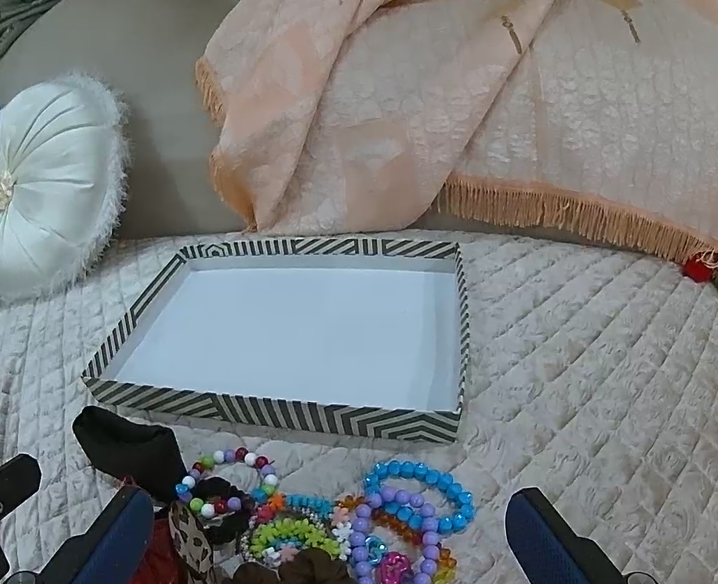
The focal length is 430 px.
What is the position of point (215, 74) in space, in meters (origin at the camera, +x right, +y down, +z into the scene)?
(-0.193, -0.320, 0.535)

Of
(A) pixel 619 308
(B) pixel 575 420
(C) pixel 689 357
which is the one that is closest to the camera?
(B) pixel 575 420

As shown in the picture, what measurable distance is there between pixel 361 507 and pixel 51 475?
271 mm

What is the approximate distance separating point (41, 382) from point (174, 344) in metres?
0.178

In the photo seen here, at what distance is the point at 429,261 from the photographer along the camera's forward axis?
45.9 cm

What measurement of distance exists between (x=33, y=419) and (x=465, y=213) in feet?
1.797

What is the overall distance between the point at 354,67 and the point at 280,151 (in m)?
0.146

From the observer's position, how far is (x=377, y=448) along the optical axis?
0.950 feet

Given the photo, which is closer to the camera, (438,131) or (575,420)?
(575,420)

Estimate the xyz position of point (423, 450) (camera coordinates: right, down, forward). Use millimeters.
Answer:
(47, 110, 284)

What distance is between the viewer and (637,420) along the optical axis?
0.928 feet

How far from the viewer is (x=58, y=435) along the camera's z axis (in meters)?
0.314

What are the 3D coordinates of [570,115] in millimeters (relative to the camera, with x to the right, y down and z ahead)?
(249, -218, 434)

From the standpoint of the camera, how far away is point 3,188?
19.75 inches

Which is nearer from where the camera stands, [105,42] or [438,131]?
[438,131]

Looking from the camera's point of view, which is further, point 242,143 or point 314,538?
point 242,143

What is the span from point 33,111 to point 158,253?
0.330 meters

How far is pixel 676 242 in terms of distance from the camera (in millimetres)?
479

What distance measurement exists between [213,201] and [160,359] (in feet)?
1.079

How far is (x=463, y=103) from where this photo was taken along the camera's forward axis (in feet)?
1.469

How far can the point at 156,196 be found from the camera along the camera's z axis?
0.649 meters

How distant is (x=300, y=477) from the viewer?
0.273 m

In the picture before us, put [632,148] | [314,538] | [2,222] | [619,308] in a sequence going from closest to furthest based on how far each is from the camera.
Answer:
1. [314,538]
2. [619,308]
3. [632,148]
4. [2,222]
